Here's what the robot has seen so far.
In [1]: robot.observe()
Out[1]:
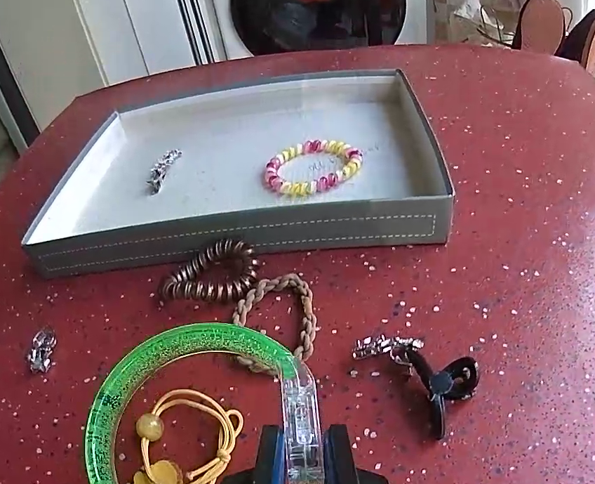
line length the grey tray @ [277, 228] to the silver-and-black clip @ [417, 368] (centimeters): 11.5
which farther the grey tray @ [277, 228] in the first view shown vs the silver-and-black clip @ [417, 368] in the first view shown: grey tray
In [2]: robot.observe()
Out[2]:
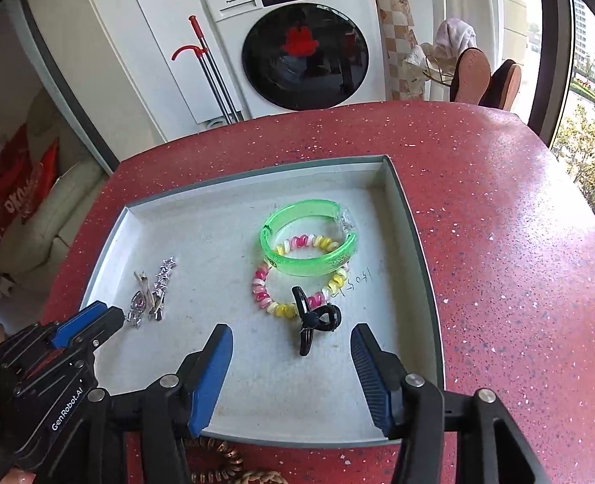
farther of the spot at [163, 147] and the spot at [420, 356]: spot at [163, 147]
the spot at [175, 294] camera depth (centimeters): 20.8
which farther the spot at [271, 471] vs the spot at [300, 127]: spot at [300, 127]
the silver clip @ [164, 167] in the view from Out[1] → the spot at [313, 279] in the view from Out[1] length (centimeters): 18.3
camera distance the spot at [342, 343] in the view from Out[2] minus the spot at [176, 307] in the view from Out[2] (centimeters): -4.3
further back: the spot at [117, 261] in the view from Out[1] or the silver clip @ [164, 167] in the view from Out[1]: silver clip @ [164, 167] in the view from Out[1]
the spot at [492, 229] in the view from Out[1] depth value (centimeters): 26.1
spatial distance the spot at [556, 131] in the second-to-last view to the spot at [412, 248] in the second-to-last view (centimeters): 23.1
